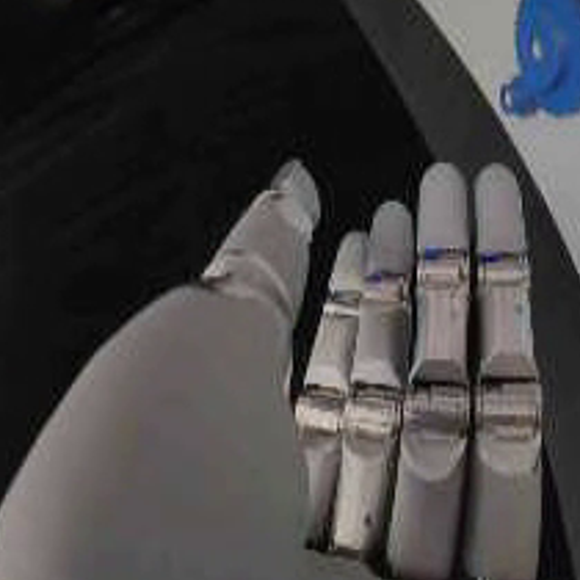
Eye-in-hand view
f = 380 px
Looking through the camera, pixel (564, 89) is about 6.4 inches away.
Between pixel (37, 42) and pixel (564, 470), the one that lies farther from the camera is pixel (37, 42).
Pixel (106, 136) is at a depth of 37.9 inches.
Along the camera's viewing axis, pixel (172, 175) is 32.6 inches out.
Between pixel (31, 34) and pixel (559, 412), the lens is nearest to pixel (559, 412).
